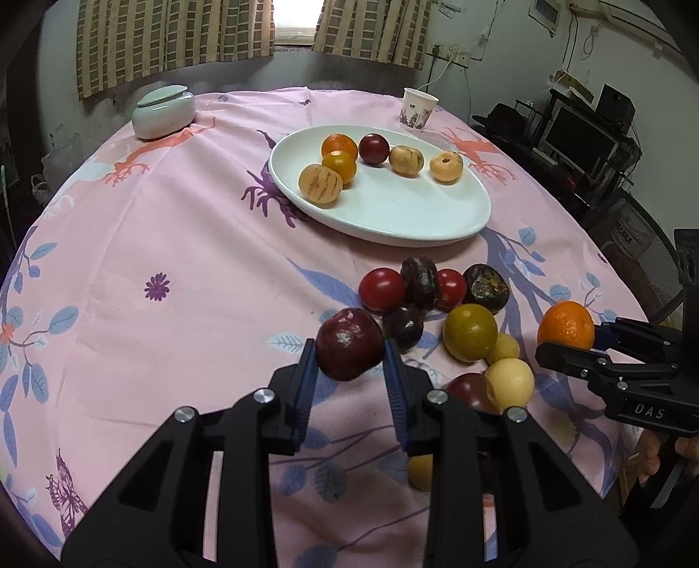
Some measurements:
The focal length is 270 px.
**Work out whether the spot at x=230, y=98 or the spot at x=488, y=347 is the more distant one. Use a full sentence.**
Of the spot at x=230, y=98 and the spot at x=488, y=347, the one farther from the camera is the spot at x=230, y=98.

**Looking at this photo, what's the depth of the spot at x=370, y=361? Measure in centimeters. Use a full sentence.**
From the lens, the spot at x=370, y=361 is about 11.5 centimeters away.

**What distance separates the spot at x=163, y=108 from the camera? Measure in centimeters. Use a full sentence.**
The estimated depth of the spot at x=163, y=108 from the camera is 32.1 centimeters.

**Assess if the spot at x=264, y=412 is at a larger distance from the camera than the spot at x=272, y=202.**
No

